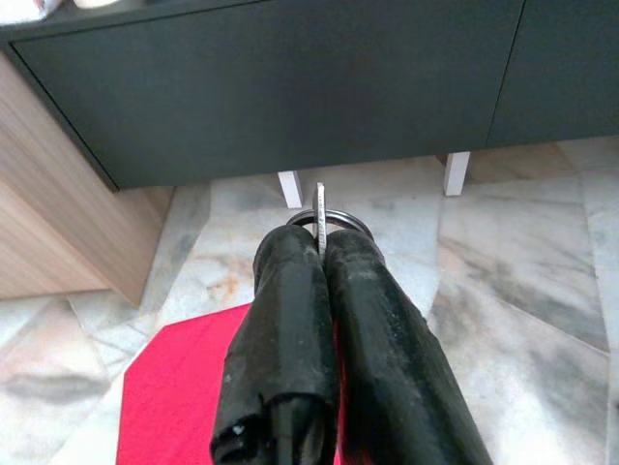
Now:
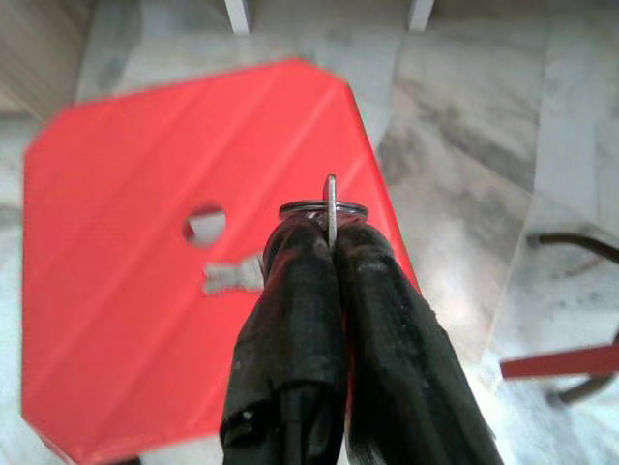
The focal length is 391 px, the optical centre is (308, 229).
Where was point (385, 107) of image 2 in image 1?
[433, 266]
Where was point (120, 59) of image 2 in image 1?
[191, 235]
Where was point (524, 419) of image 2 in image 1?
out of view
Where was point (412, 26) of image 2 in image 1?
[448, 191]
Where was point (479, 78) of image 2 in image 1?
[522, 234]
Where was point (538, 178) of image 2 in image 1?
[610, 335]
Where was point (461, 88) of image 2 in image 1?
[507, 244]
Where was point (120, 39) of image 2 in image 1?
[192, 218]
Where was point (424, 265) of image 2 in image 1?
[500, 442]
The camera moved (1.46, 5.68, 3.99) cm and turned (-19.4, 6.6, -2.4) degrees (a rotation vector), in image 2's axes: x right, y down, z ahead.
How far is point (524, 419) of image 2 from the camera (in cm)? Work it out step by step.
Match in image 1: out of view, so can't triangulate
Depth ≈ 61.5 cm
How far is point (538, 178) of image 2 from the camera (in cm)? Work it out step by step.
Match in image 1: (610, 335)
Lens distortion: small
With the camera's turn undone = (610, 335) rotated by (19.4, -6.6, 2.4) degrees = (533, 208)
Disparity in y = 208 - 178 = 30 px
Pixels from centre = 208 - 229 = -21 px
Depth = (focal length * move down - pixels from centre * move ahead) / disparity = (391 * 5.68 - (-21) * 3.99) / 30 = (2220.88 - (-83.79)) / 30 = 2304.67 / 30 = 76.8 cm
